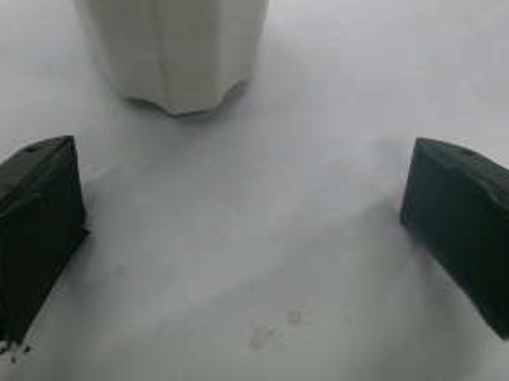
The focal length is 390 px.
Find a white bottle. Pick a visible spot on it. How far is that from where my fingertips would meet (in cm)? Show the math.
Where the fingertips would meet: pixel (253, 171), depth ≈ 11.2 cm
White bottle: pixel (172, 2), depth ≈ 7.7 cm
Forward = object depth − fingertip depth = 7.7 − 11.2 = -3.5 cm
Right of the fingertips ≈ -1.9 cm
Down from the fingertips ≈ -3.4 cm
Distance = √(forward² + right² + down²) = √((-3.5)² + (-1.9)² + (-3.4)²) = 5.2 cm
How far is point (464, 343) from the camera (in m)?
0.090
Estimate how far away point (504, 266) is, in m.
0.062
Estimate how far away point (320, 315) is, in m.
0.092
